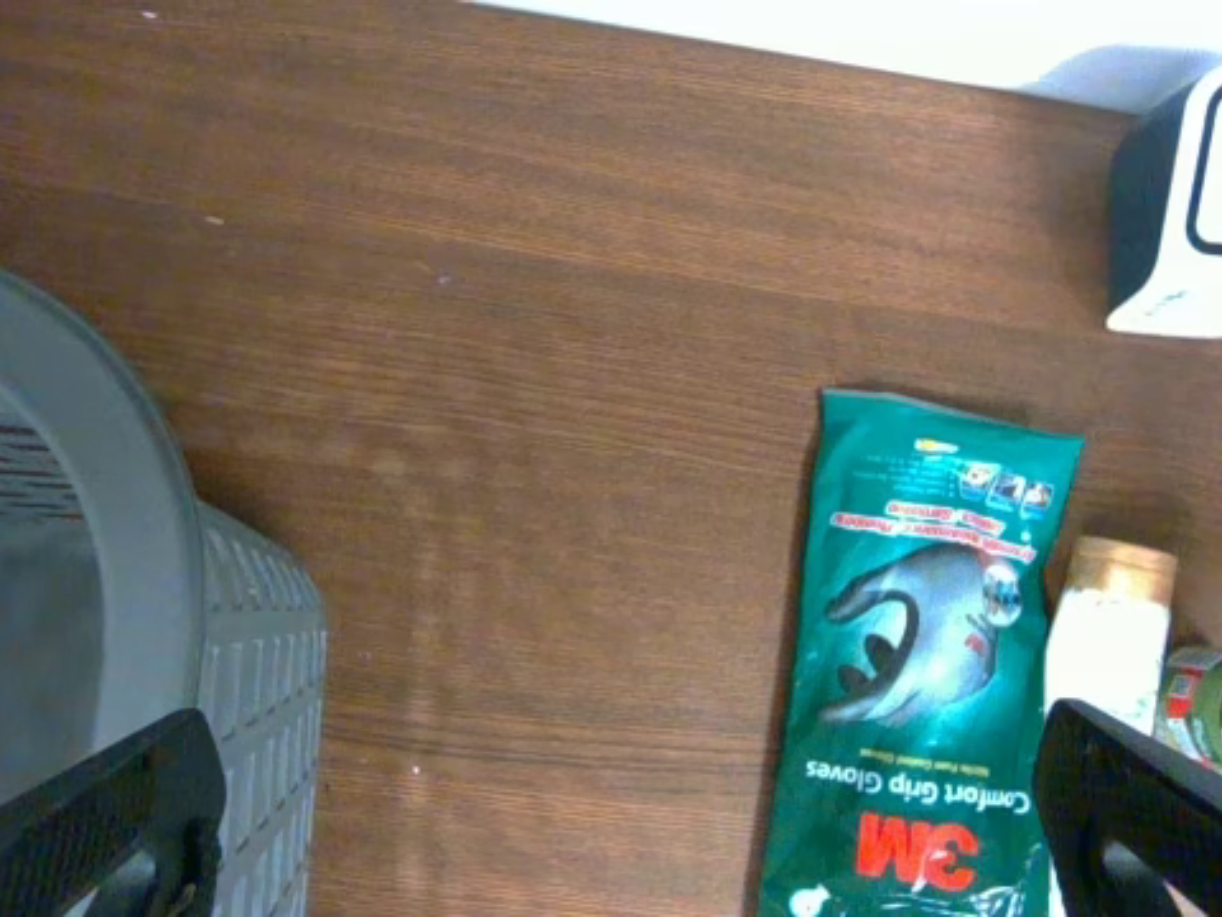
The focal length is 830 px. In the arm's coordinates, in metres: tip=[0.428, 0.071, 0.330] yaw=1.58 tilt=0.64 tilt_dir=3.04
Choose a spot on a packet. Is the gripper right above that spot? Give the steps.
Packet: pixel (905, 836)
Where the gripper would land: (576, 642)
Offset right in the image ≈ 0.162 m
Offset up in the image ≈ -0.092 m
Image right, in the arm's axes = (cos(yaw), sin(yaw)) = (cos(1.58), sin(1.58)) = (-0.009, 1.000)
Image up, in the arm's axes = (-sin(yaw), cos(yaw)) = (-1.000, -0.009)
Move = offset right × image right + offset up × image up = 0.162 × (-0.009, 1.000) + (-0.092) × (-1.000, -0.009) = (0.091, 0.163) m
Target = tip + move = (0.428, 0.071) + (0.091, 0.163) = (0.519, 0.234) m
Length of the move = √(0.091² + 0.163²) = 0.187 m
Lined up (within 0.02 m)? 0.187 ≥ 0.02, so no
